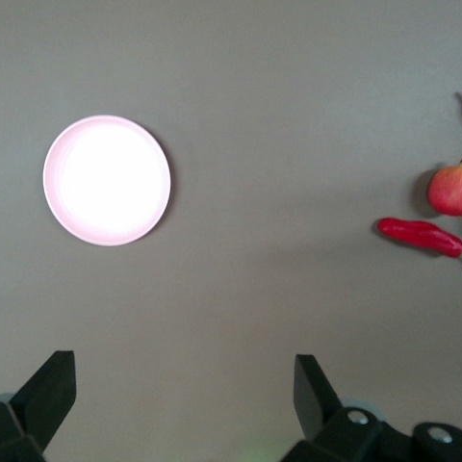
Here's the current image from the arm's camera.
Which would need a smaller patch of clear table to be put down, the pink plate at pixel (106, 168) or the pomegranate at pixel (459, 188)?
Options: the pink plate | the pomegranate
the pomegranate
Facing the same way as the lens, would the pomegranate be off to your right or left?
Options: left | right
right
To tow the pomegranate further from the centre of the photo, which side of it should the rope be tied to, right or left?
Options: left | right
right
